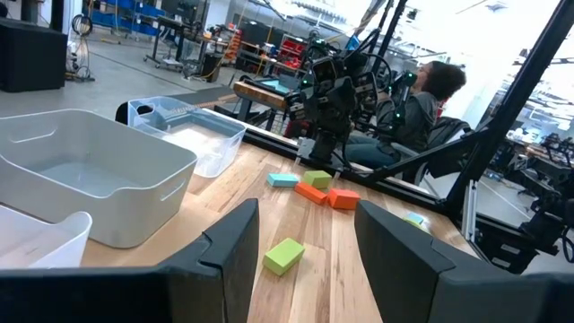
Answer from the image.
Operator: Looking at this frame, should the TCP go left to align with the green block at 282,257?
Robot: Yep.
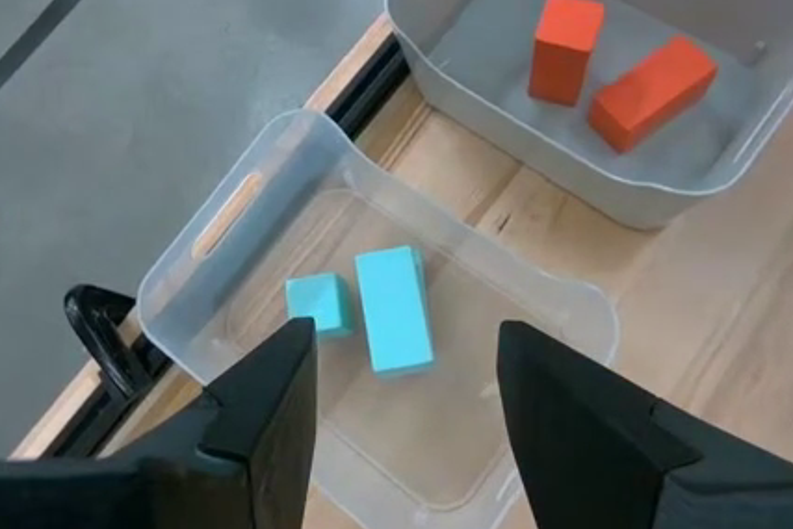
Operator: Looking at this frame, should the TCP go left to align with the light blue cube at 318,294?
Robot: Yep.
